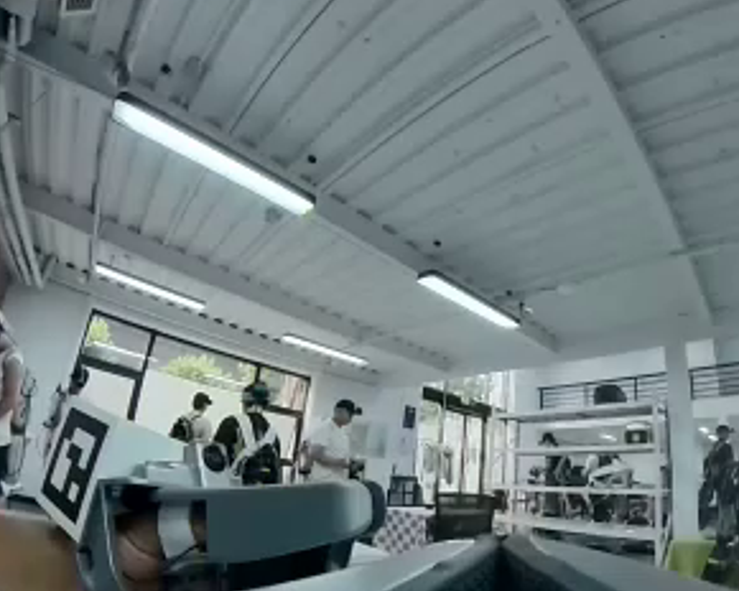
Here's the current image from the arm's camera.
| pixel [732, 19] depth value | 1.0 m |
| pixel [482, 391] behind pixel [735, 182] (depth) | 3.7 m |
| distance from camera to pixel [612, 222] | 2.4 m |
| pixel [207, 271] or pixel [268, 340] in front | pixel [207, 271] |
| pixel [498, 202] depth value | 2.6 m |
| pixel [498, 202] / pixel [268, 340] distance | 4.5 m |
